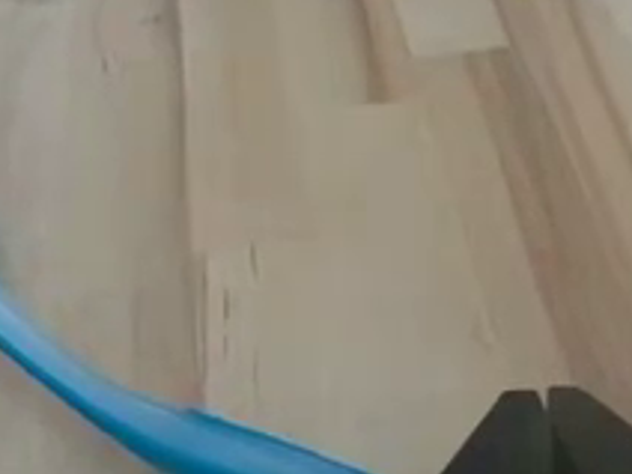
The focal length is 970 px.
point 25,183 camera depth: 36.8cm.
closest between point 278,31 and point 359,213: Point 359,213.
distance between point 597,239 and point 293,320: 10.8cm.
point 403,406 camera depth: 28.8cm.
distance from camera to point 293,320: 31.4cm.
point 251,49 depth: 41.2cm.
